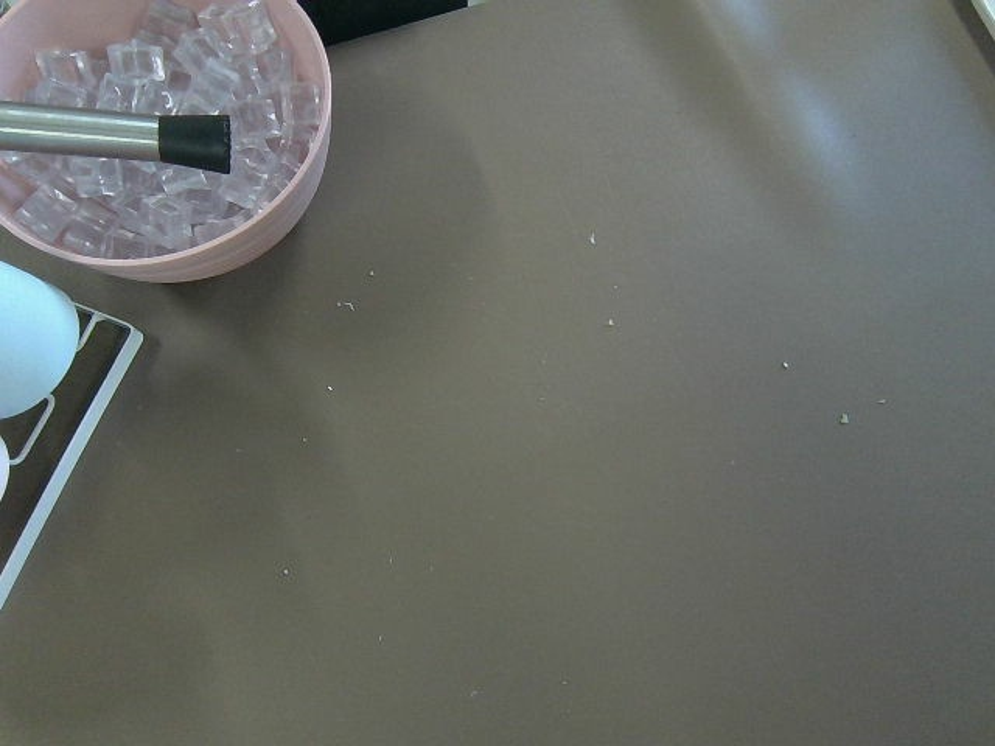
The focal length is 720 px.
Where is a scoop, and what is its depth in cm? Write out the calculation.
Location: (195, 140)
Edge pixels: (113, 158), (116, 113)
Apparent size = sqrt((116 - 113)**2 + (158 - 113)**2) = 45 px
Physical size ~ 2.3 cm
Depth = focal length * physical size / apparent size = 720 * 2.3 / 45 = 36.8 cm
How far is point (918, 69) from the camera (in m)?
0.522
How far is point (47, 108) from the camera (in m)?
0.368
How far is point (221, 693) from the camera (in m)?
0.393
